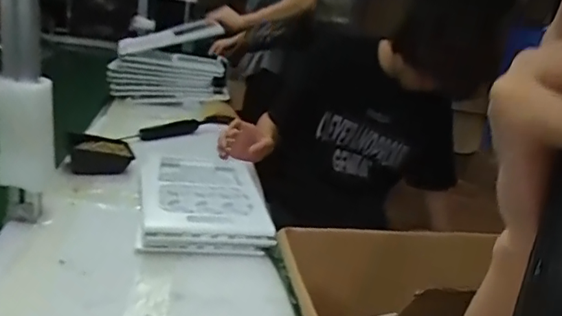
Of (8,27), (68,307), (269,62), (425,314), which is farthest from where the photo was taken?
(269,62)

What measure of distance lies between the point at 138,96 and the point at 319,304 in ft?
4.14

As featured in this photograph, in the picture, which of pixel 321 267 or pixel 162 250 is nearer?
pixel 162 250

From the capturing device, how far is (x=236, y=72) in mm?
2779

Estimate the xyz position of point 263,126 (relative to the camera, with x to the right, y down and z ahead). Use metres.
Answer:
(-0.052, -0.092, 1.486)

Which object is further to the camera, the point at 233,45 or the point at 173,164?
the point at 233,45

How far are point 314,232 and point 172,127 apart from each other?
69.5 centimetres

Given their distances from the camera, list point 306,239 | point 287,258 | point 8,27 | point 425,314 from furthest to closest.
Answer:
point 306,239 > point 287,258 > point 8,27 > point 425,314

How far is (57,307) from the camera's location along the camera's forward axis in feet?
2.04

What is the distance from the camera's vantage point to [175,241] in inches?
31.29

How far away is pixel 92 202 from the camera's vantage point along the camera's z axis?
0.94m

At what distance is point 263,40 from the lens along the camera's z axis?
2.61m

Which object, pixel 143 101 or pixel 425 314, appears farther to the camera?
pixel 143 101

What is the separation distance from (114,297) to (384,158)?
127.1cm

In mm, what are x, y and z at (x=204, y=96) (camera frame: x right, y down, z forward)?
(-320, -260, 2141)

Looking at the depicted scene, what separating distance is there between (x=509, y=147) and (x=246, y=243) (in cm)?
66.8

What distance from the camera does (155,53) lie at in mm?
2103

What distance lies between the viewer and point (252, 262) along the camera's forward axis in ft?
2.66

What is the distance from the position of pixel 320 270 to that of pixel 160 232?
1.480 feet

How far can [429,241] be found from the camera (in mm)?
1121

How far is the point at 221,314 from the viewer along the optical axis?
0.66 meters

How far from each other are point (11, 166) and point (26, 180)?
0.03 meters

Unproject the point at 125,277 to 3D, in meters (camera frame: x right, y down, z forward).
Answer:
(-0.221, 0.170, 0.723)
